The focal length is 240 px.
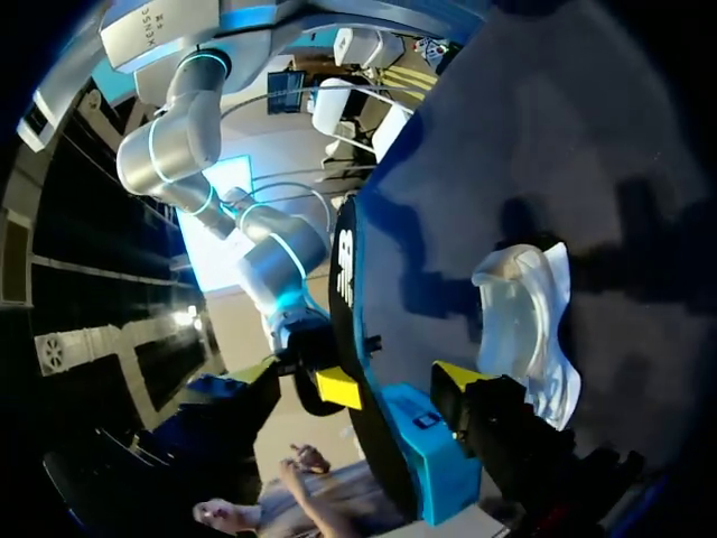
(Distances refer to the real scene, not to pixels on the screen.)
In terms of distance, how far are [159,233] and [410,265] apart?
5.668 meters

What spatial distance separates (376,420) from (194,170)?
0.392 metres

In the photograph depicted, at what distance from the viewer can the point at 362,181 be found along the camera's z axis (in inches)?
89.11

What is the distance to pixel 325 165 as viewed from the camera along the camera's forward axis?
172.4 cm

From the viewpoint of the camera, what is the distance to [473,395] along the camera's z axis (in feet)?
0.225

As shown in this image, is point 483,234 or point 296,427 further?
point 296,427

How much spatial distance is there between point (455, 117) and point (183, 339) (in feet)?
19.396

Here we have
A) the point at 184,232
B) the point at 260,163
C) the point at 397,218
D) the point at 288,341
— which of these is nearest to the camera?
the point at 288,341

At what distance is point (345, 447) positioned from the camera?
2.049 m

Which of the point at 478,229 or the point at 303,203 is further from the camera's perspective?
the point at 303,203

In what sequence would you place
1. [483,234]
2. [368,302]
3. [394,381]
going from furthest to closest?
[368,302] → [394,381] → [483,234]

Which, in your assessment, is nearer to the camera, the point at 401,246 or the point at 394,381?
the point at 401,246

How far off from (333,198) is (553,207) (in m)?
2.086

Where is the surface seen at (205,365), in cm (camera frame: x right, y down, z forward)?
(-370.7, 224.1, 464.5)

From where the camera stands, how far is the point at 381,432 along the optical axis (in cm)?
12.3

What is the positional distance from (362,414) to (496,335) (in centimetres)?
18.3

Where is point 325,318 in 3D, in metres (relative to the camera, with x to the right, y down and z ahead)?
(-0.044, 0.062, 0.327)

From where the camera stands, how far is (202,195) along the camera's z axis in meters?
0.464

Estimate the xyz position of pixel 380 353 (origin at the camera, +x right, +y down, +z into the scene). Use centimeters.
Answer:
(9.0, 30.2, 87.0)

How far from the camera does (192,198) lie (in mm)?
437

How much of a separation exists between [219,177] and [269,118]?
3.797ft

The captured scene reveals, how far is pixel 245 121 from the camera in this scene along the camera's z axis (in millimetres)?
1957

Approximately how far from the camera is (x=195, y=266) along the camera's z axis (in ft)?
5.353
